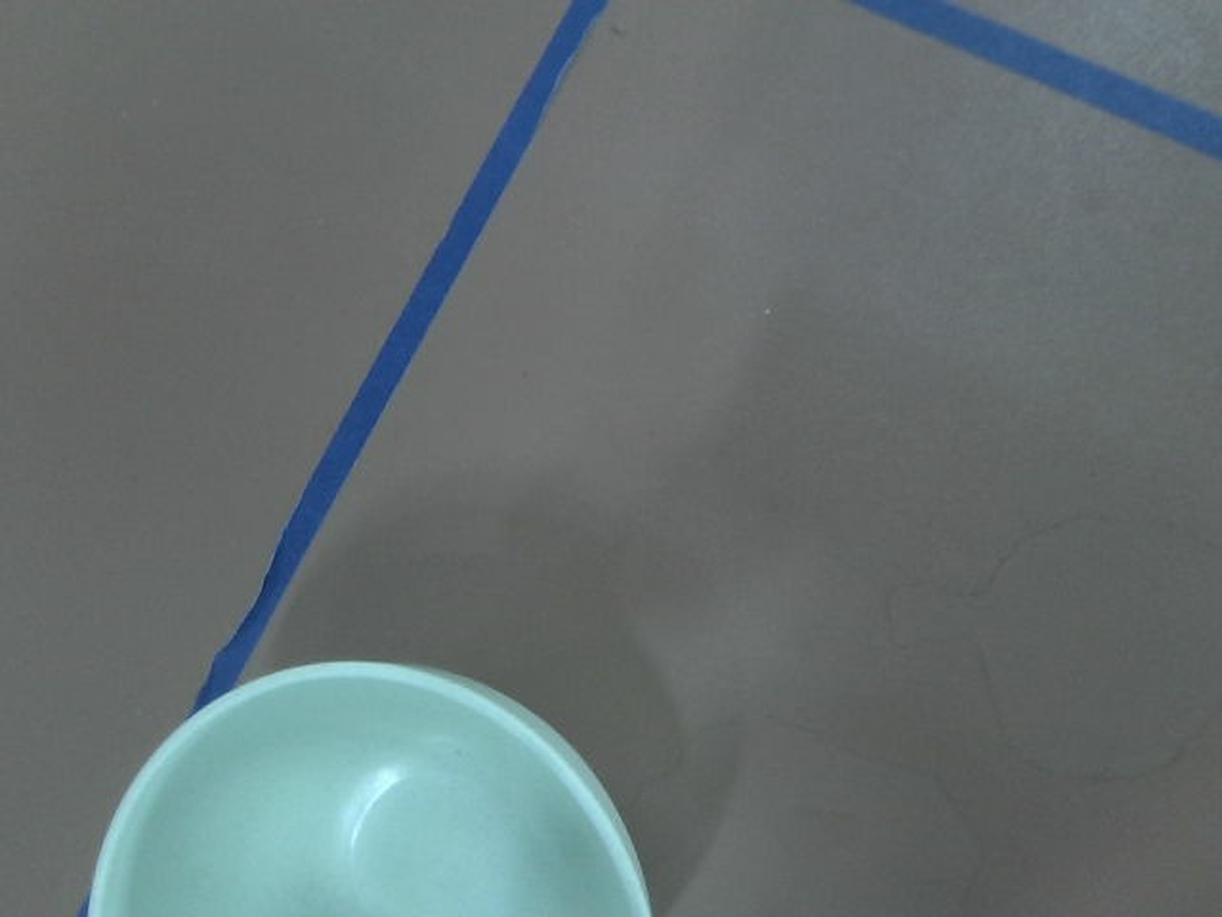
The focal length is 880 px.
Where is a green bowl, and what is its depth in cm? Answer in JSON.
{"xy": [337, 788], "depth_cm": 24.1}
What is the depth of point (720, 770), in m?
0.24
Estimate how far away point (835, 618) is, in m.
0.23
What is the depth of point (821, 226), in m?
0.24
